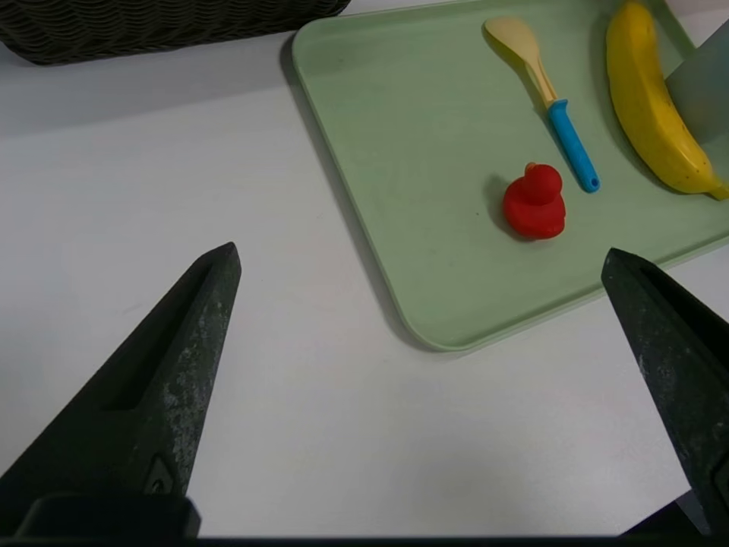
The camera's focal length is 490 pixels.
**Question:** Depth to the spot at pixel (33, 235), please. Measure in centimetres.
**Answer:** approximately 29.1 cm

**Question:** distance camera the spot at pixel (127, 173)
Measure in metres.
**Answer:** approximately 0.316 m

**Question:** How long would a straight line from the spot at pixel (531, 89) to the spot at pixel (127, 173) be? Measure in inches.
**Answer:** approximately 12.5 in

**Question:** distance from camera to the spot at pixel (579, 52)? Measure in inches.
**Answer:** approximately 17.1 in

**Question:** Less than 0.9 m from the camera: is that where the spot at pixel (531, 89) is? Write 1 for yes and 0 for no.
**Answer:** 1

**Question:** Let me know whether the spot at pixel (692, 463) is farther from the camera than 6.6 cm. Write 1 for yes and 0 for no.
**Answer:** 1

